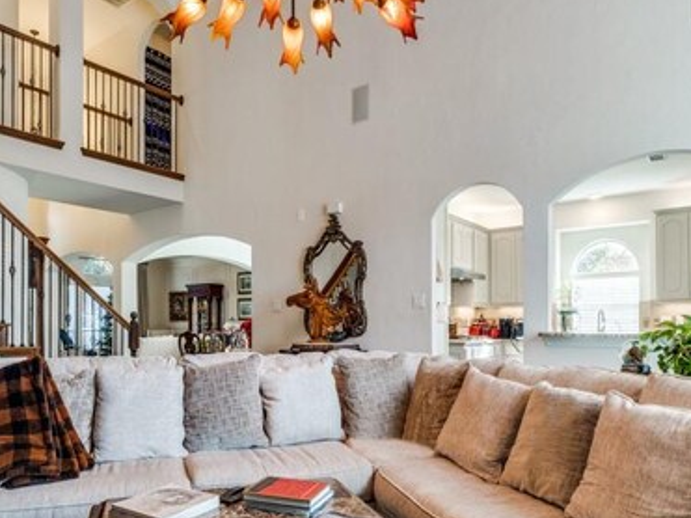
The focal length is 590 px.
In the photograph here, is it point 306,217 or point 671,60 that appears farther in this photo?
point 306,217

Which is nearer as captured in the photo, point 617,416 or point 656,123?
point 617,416

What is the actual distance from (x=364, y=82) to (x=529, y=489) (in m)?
4.48

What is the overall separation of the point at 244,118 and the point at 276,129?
52 centimetres

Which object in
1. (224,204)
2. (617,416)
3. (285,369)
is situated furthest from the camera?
(224,204)

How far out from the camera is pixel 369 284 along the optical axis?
5635 millimetres

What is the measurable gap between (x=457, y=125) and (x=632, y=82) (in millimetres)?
1371

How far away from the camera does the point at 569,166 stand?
4.51 metres

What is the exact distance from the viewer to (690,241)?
6.95 meters

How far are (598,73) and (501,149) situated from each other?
0.86 m

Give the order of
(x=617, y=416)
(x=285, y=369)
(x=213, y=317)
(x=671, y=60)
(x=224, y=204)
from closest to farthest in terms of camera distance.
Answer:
(x=617, y=416), (x=285, y=369), (x=671, y=60), (x=224, y=204), (x=213, y=317)

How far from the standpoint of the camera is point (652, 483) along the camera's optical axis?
5.67ft

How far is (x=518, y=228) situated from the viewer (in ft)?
26.5

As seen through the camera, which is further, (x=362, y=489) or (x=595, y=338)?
(x=595, y=338)

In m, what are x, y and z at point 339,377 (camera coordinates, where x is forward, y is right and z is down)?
(3.37, -0.04, 0.68)

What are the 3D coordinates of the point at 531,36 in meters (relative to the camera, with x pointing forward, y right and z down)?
(4.78, 1.45, -1.73)

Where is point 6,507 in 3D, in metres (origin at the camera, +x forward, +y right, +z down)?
(2.13, -1.27, 0.93)

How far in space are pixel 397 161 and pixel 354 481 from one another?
3475 millimetres

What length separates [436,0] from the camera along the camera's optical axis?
534cm

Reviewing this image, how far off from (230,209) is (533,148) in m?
3.52

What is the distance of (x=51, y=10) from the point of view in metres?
6.23

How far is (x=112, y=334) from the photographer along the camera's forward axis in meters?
6.61

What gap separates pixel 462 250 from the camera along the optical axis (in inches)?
295
